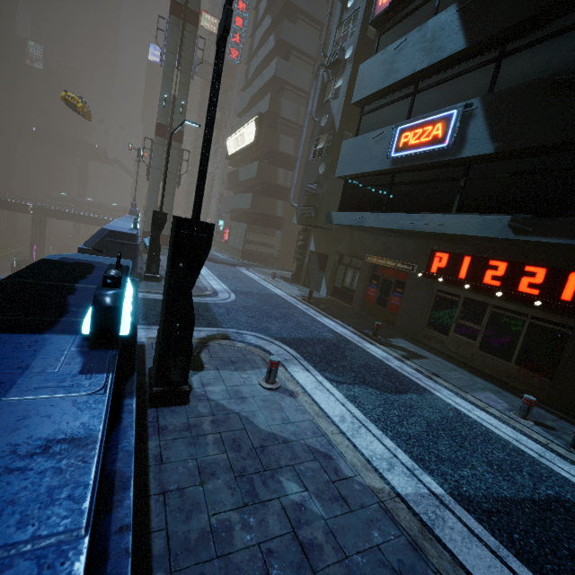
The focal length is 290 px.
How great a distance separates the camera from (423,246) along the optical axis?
38.8 ft

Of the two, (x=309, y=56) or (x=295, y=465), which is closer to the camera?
(x=295, y=465)

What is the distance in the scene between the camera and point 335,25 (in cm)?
1672

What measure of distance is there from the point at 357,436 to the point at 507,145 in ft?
23.8

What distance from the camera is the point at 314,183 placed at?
16312 millimetres

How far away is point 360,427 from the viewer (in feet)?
17.2

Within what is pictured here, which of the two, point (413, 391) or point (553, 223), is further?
point (413, 391)

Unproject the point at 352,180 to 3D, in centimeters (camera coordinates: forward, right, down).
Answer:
(1210, 274, -452)

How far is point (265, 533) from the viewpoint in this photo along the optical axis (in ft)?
9.97

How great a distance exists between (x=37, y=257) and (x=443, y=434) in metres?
64.6

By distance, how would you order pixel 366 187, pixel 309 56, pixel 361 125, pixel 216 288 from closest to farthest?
pixel 366 187 → pixel 361 125 → pixel 216 288 → pixel 309 56

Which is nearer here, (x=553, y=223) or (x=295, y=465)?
(x=295, y=465)

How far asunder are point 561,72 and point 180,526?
33.1 ft

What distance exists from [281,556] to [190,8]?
32867 mm

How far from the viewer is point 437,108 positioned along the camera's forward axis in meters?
8.84

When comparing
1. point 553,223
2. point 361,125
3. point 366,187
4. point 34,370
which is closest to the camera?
point 34,370

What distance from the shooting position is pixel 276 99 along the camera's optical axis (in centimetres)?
2664

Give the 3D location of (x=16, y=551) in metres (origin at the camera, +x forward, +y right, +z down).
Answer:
(0.85, -0.80, 0.78)

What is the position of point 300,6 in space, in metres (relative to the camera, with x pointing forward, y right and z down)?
(25.64, 1.16, -25.04)

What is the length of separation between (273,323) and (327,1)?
3293cm

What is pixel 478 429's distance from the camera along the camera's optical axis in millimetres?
6035

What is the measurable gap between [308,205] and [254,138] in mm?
14330

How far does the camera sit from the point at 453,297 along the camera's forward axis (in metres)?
10.9
